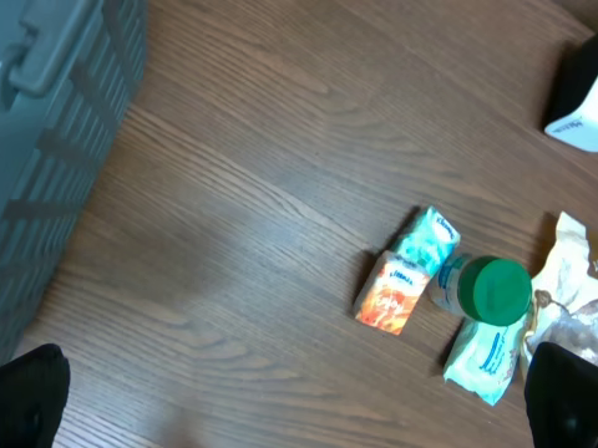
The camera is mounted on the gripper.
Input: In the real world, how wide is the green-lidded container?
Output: About 6.0 cm across.
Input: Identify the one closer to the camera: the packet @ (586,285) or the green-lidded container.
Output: The green-lidded container is closer to the camera.
